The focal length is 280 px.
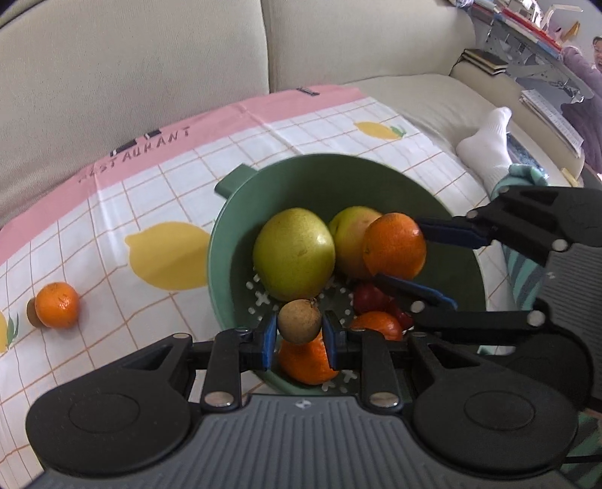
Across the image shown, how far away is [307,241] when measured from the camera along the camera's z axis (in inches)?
7.81

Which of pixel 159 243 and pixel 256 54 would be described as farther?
pixel 256 54

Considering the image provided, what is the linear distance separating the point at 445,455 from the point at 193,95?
1.598ft

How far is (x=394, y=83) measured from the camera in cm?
55.8

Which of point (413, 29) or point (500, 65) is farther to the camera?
point (500, 65)

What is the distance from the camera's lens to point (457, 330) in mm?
111

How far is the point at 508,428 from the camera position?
40mm

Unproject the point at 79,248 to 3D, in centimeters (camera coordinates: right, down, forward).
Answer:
(-23.2, -0.3, 22.5)

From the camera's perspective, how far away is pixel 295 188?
0.228 meters

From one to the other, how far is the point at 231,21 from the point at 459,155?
46.0cm

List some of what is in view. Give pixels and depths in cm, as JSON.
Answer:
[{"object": "small brown round fruit", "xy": [299, 321], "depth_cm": 14.2}, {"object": "green perforated plastic bowl", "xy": [229, 240], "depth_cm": 18.7}]

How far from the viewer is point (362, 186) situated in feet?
0.790

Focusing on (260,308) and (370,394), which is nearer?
(370,394)

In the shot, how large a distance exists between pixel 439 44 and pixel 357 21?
0.410 metres

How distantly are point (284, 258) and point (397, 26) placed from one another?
2.334 ft

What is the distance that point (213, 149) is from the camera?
325mm

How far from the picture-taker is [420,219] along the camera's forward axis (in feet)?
0.584

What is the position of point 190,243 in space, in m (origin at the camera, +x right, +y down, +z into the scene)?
(-0.105, -0.007, 0.247)
